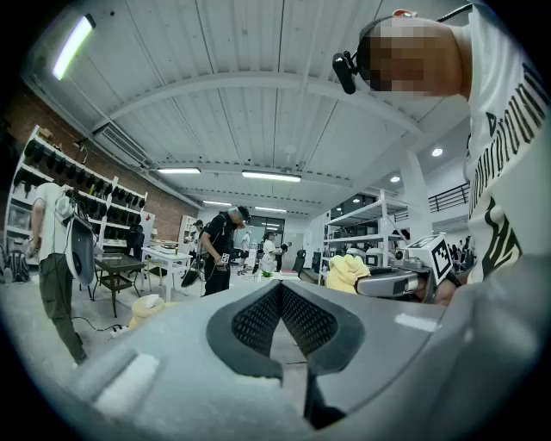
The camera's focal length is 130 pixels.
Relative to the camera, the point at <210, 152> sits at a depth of 2533 millimetres.
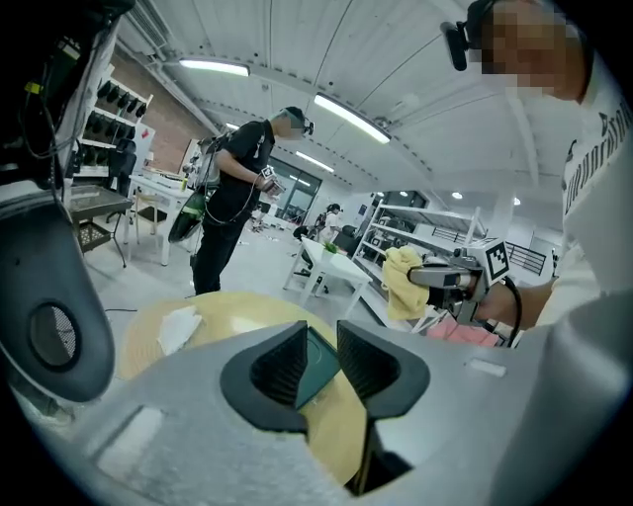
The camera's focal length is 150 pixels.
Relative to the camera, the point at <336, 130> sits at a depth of 2790 millimetres.
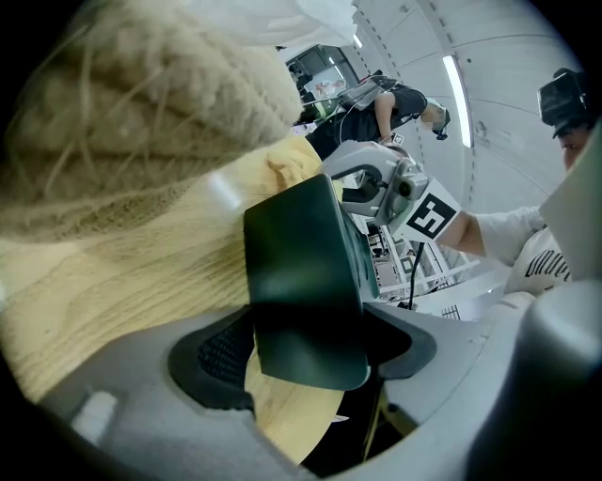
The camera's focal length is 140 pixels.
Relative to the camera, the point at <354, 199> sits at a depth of 195 millimetres.
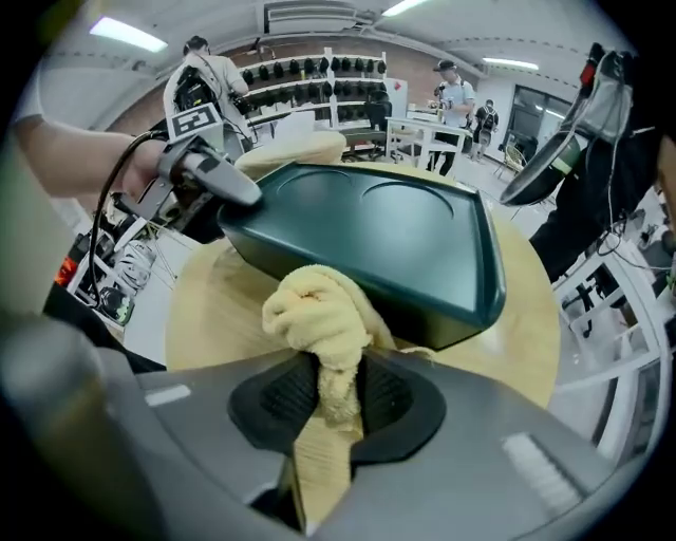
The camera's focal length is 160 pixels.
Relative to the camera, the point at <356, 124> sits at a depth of 2499 millimetres.
